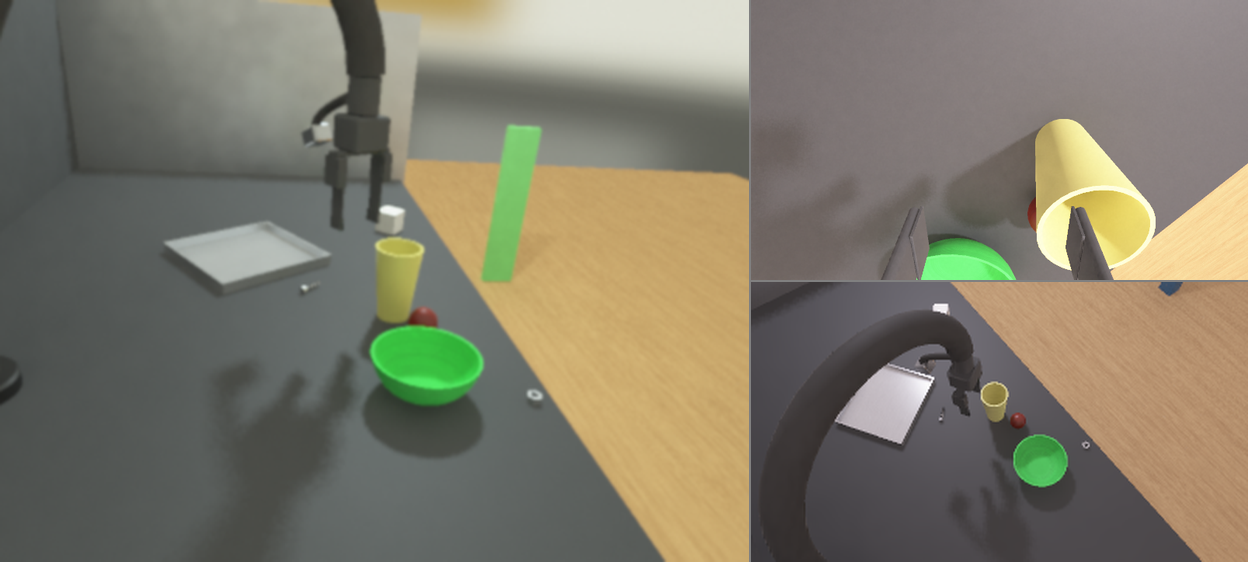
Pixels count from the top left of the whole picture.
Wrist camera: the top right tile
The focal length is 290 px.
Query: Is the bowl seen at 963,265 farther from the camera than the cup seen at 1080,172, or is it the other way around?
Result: the bowl
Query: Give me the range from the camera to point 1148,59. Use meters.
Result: 0.229 meters
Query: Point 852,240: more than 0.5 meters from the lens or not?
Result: nope
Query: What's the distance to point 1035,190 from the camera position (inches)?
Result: 11.5 inches
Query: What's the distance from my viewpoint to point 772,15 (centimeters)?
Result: 21.7 centimeters
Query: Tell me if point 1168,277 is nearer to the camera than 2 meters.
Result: yep
